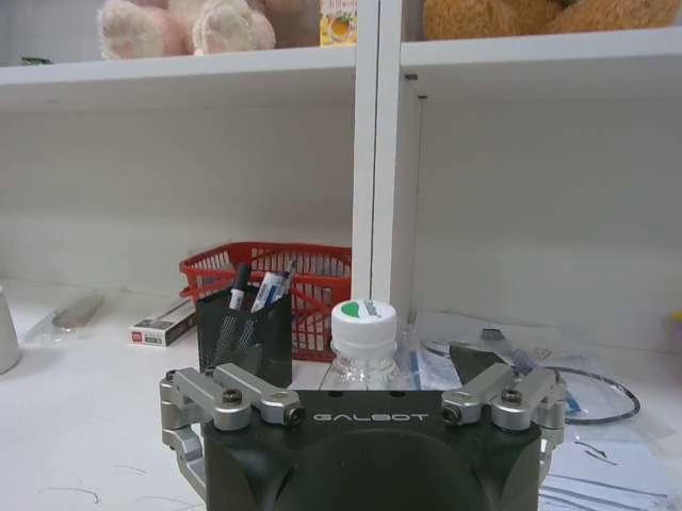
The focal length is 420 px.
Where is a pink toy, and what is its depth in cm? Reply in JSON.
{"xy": [139, 29], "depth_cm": 42.7}
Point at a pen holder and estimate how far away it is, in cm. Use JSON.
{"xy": [259, 330], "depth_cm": 40.1}
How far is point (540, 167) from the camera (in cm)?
55.0
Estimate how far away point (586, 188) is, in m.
0.540
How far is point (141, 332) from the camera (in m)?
0.566
